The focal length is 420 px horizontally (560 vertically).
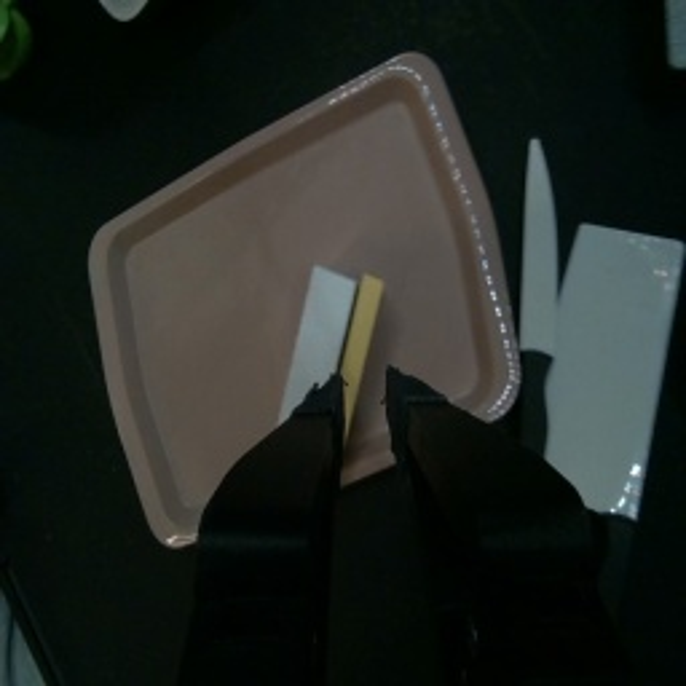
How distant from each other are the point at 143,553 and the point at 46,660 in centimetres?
8.4

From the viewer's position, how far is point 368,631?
0.721 feet

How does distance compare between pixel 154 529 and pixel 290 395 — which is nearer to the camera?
pixel 290 395

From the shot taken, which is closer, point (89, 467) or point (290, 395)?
point (290, 395)

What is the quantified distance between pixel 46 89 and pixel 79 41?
0.031 metres

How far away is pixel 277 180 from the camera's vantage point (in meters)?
0.234

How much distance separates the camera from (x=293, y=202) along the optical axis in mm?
232

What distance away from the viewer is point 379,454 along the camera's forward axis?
0.215m

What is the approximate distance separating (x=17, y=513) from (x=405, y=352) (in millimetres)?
252

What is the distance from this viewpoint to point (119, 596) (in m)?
0.246

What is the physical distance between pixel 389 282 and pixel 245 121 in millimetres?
109

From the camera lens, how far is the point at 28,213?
0.266 metres

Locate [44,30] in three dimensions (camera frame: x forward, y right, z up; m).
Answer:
(0.266, -0.190, 0.150)

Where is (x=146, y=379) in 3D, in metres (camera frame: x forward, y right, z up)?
(0.245, -0.115, -0.015)

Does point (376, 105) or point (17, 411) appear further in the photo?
point (17, 411)

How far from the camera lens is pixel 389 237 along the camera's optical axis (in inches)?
8.72

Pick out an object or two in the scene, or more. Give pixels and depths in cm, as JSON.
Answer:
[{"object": "egg sushi", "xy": [341, 328], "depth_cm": 19.0}, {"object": "pink board", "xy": [215, 255], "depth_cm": 23.9}, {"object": "knife", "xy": [531, 269], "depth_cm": 20.7}, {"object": "cleaver", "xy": [604, 349], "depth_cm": 20.1}]

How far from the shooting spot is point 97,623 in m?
0.248
